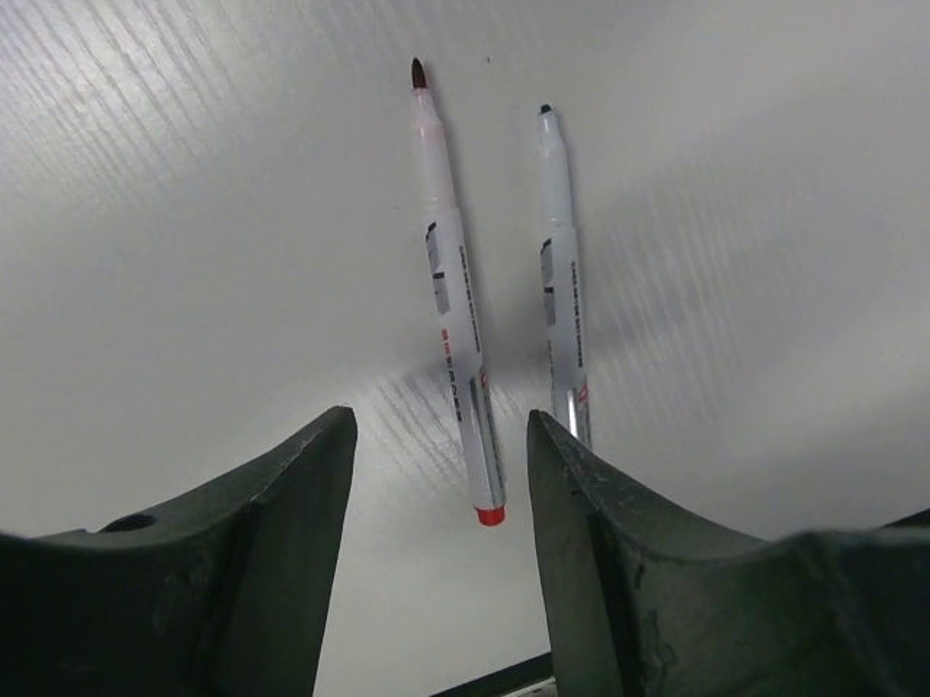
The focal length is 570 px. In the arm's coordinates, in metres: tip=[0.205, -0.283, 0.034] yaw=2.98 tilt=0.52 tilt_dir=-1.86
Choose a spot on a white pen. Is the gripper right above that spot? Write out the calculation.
White pen: pixel (462, 352)
Where the gripper would land: (464, 394)
Gap right in the image ≈ 0.000 m
Gap up in the image ≈ 0.013 m
Image right, in the arm's axes = (cos(yaw), sin(yaw)) = (cos(2.98), sin(2.98)) = (-0.987, 0.161)
Image up, in the arm's axes = (-sin(yaw), cos(yaw)) = (-0.161, -0.987)
Move = gap right × image right + gap up × image up = 0.000 × (-0.987, 0.161) + 0.013 × (-0.161, -0.987) = (-0.002, -0.013) m
New position = tip + move = (0.205, -0.283) + (-0.002, -0.013) = (0.203, -0.296) m
Distance to move = √((-0.002)² + (-0.013)²) = 0.013 m
Lined up (within 0.02 m)? 0.013 < 0.02, so yes
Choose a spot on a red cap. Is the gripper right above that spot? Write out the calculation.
Red cap: pixel (491, 516)
Where the gripper would land: (464, 394)
Gap right in the image ≈ 0.009 m
Gap up in the image ≈ -0.042 m
Image right, in the arm's axes = (cos(yaw), sin(yaw)) = (cos(2.98), sin(2.98)) = (-0.987, 0.161)
Image up, in the arm's axes = (-sin(yaw), cos(yaw)) = (-0.161, -0.987)
Move = gap right × image right + gap up × image up = 0.009 × (-0.987, 0.161) + (-0.042) × (-0.161, -0.987) = (-0.002, 0.043) m
New position = tip + move = (0.205, -0.283) + (-0.002, 0.043) = (0.203, -0.240) m
Distance to move = √((-0.002)² + 0.043²) = 0.043 m
Lined up (within 0.02 m)? 0.043 ≥ 0.02, so no
